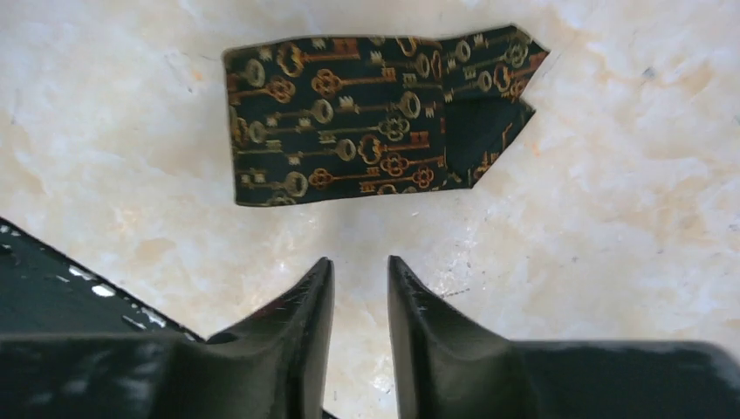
Relative to the camera, the spot at [551, 79] sits at a depth of 207 millimetres.
Between the spot at [353, 343] and the spot at [275, 73], the greater distance from the camera belongs to the spot at [353, 343].
The spot at [184, 182] appears at a camera distance of 211 millimetres.
The camera sees the spot at [122, 127] at a depth of 207 millimetres.
The spot at [270, 262] lies at roughly 215 millimetres from the camera.
The vector from the spot at [122, 127] to the spot at [275, 73] has a length of 117 millimetres.
The spot at [558, 293] sits 219 millimetres from the camera.
